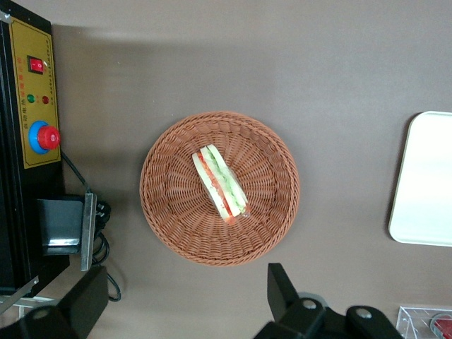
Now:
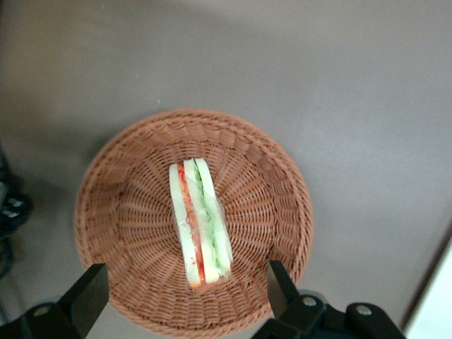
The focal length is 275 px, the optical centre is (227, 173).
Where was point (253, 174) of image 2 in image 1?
[249, 145]
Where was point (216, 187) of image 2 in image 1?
[226, 161]
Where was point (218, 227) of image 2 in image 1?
[232, 183]
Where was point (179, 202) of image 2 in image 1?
[204, 175]
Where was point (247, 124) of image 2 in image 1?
[234, 114]
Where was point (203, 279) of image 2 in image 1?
[231, 216]
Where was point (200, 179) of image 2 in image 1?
[213, 158]
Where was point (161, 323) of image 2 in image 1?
[215, 259]
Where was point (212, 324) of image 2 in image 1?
[248, 251]
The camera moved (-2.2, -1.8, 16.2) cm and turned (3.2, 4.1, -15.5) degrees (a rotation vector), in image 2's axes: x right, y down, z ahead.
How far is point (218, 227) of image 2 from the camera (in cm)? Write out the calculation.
In image 1: (232, 183)
Lens distortion: small
Without the rotation = (232, 183) rotated by (-3.2, -4.1, 15.5) degrees = (208, 197)
Disparity in y = 197 − 227 = -30 px
Pixels from centre = 197 − 173 = 24 px
Depth = (focal length × move down − pixels from centre × move ahead) ÷ disparity = (275 × (-1.8) − 24 × 16.2) ÷ (-30) = (-495 − 388.8) ÷ (-30) = -883.8 ÷ (-30) = 29.5 cm
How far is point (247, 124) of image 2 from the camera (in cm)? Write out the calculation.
In image 1: (234, 114)
Lens distortion: small
Without the rotation = (234, 114) rotated by (-3.2, -4.1, 15.5) degrees = (228, 131)
Disparity in x = 228 − 247 = -19 px
Pixels from centre = 228 − 227 = 1 px
Depth = (focal length × move right − pixels from centre × move ahead) ÷ disparity = (275 × (-2.2) − 1 × 16.2) ÷ (-19) = (-605 − 16.2) ÷ (-19) = -621.2 ÷ (-19) = 32.7 cm
